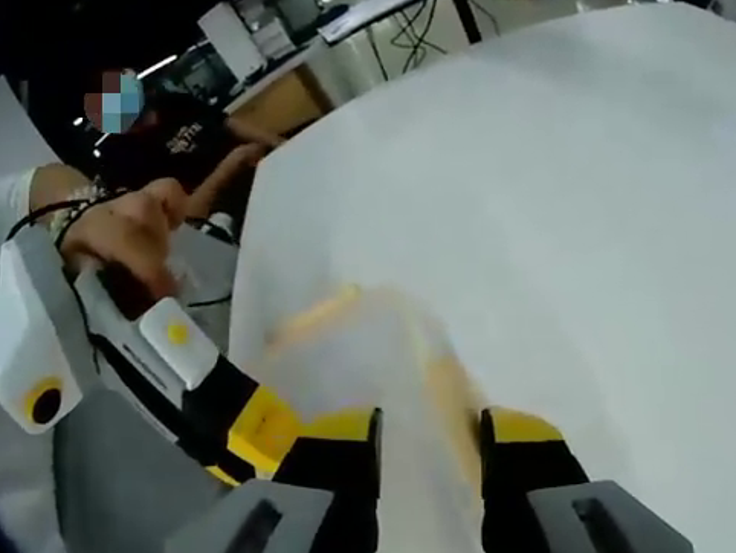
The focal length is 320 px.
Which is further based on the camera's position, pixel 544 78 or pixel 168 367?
pixel 544 78

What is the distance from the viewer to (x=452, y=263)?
238 millimetres

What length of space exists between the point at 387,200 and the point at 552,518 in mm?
302

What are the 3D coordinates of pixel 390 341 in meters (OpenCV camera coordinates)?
(0.015, 0.047, 0.230)

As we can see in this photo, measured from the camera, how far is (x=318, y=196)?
39.3 centimetres

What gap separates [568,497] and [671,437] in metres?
0.130

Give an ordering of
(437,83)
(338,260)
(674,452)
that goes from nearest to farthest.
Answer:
(674,452), (338,260), (437,83)

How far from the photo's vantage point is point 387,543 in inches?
5.97

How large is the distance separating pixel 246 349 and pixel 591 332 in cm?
30.3

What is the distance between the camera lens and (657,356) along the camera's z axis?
12.5 centimetres

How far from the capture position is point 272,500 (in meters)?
0.055

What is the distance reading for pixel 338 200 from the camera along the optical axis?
0.364 metres

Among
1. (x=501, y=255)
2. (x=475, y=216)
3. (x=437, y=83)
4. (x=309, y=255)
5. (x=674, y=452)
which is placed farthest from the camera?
(x=437, y=83)

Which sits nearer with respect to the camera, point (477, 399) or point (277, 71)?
point (477, 399)

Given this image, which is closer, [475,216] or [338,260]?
[475,216]

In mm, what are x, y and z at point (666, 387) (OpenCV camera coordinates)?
(161, 65, 114)

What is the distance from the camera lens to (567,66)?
0.310 metres

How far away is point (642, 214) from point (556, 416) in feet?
0.525

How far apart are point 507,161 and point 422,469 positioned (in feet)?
0.869

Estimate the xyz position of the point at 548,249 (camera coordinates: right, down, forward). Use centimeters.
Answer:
(12.6, -1.9, 20.0)

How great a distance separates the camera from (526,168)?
250 millimetres

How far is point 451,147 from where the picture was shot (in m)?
0.317

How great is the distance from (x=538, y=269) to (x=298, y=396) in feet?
0.678
